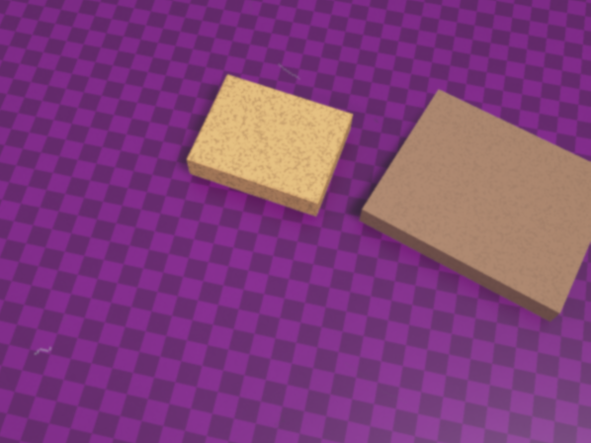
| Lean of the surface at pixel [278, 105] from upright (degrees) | 90 deg |
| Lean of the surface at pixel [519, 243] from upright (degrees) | 82 deg |
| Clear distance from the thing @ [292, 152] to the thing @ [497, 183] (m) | 0.02 meters |
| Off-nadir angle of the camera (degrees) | 24 deg |
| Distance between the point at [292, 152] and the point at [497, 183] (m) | 0.09 meters |
